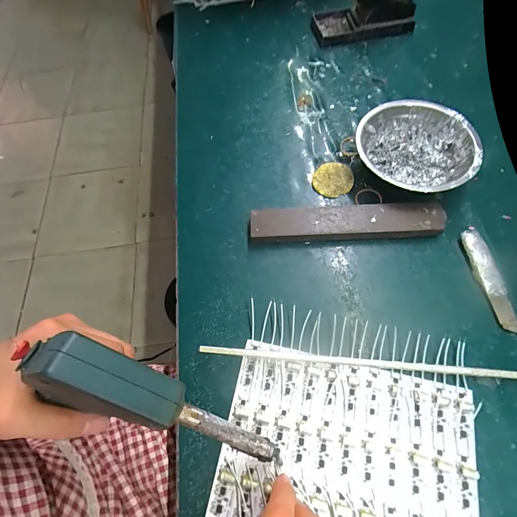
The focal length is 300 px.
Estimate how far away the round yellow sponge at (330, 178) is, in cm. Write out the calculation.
Opposite edges: (311, 181), (354, 181)
Physical span ≈ 5.0 cm
Span in the image = 354 - 311 = 43 px
Distance = focal length · physical span / span in the image = 300 · 5.0 / 43 = 34.9 cm
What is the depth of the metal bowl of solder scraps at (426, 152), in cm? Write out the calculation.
Opposite edges: (355, 146), (482, 146)
Physical span ≈ 14.3 cm
Span in the image = 482 - 355 = 127 px
Distance = focal length · physical span / span in the image = 300 · 14.3 / 127 = 33.8 cm
